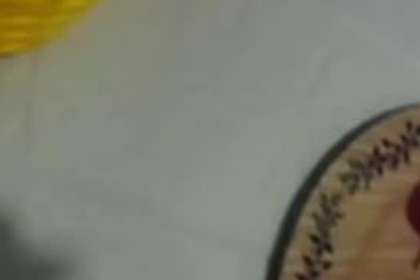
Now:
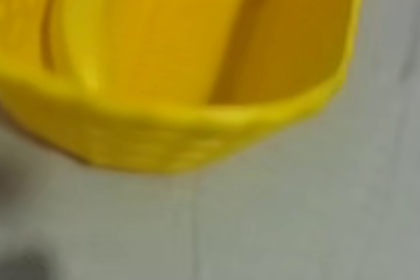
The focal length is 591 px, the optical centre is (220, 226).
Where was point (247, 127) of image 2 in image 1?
[38, 0]
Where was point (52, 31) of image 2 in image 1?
out of view
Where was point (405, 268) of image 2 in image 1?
[241, 147]
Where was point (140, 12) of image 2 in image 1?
out of view
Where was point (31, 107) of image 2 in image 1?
out of view
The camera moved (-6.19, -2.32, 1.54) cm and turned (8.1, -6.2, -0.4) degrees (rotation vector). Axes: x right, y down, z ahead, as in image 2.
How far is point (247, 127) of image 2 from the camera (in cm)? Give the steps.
Match in image 1: (38, 0)
Lens distortion: too large to triangulate
Depth: about 23.3 cm
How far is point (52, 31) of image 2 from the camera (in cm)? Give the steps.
Match in image 1: out of view, so can't triangulate
Depth: about 32.9 cm
